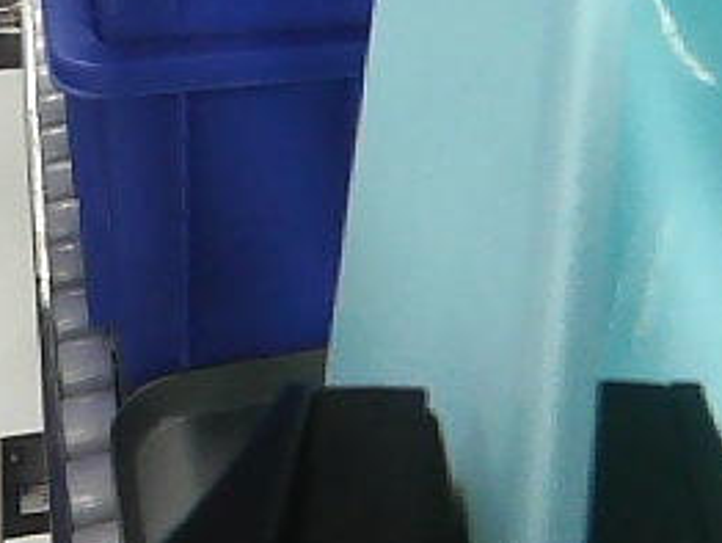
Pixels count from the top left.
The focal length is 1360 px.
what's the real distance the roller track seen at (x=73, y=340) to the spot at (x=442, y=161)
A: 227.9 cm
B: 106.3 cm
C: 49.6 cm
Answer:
C
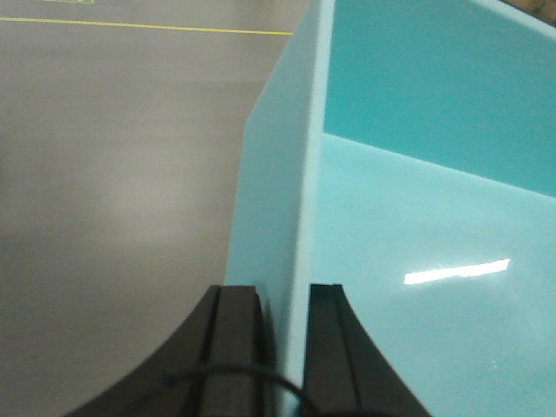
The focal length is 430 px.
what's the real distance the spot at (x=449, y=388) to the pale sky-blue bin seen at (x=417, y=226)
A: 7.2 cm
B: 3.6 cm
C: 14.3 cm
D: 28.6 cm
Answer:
A
